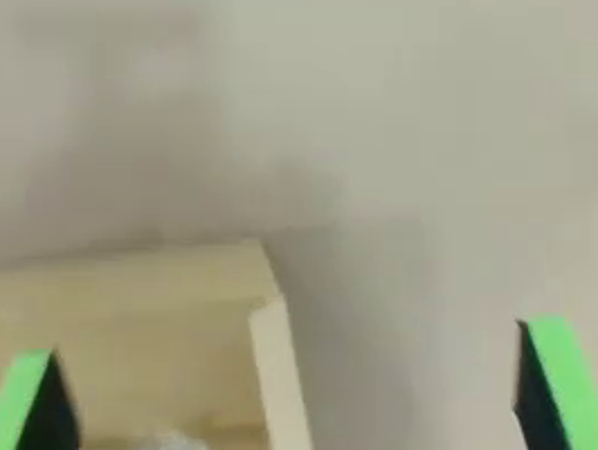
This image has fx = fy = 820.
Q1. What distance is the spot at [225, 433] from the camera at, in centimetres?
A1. 39.8 cm

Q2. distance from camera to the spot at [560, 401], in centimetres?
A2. 12.1 cm

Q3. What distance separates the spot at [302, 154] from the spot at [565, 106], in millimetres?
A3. 134 mm

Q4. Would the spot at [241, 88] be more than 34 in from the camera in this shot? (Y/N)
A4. N

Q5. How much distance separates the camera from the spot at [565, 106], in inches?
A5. 15.3 in

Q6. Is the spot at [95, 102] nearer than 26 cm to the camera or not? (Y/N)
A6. N

